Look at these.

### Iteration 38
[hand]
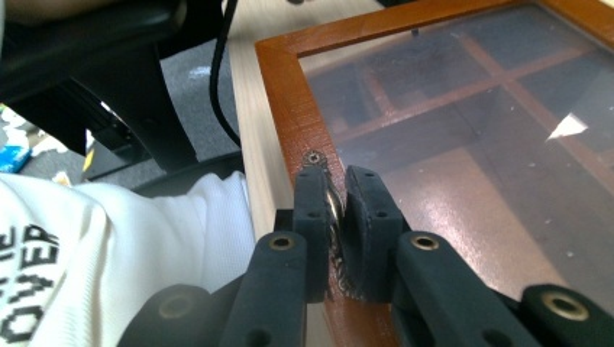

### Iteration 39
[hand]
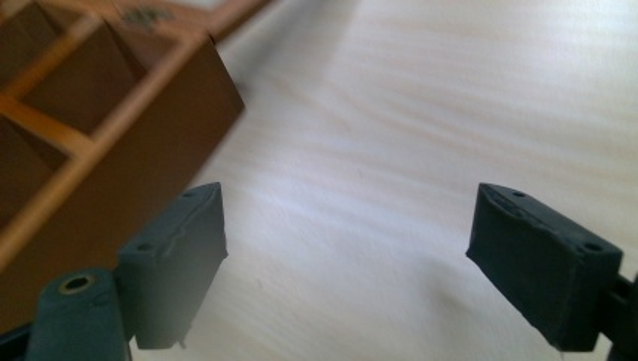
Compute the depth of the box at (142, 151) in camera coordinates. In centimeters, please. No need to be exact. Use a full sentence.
The estimated depth of the box at (142, 151) from the camera is 14 centimetres.
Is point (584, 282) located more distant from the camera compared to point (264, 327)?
No
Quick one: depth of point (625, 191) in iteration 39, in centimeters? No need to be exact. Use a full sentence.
The image puts point (625, 191) in iteration 39 at a depth of 13 centimetres.
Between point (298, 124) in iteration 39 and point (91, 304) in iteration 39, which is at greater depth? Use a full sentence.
Between point (91, 304) in iteration 39 and point (298, 124) in iteration 39, the one that lies farther from the camera is point (298, 124) in iteration 39.
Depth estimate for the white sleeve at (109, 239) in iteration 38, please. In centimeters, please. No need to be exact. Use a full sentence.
The depth of the white sleeve at (109, 239) in iteration 38 is 27 centimetres.
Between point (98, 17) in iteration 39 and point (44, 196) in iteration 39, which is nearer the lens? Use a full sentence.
Between point (44, 196) in iteration 39 and point (98, 17) in iteration 39, the one closer to the camera is point (44, 196) in iteration 39.
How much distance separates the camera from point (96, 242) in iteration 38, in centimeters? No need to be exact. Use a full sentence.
Relative to the camera, point (96, 242) in iteration 38 sits at a depth of 25 centimetres.
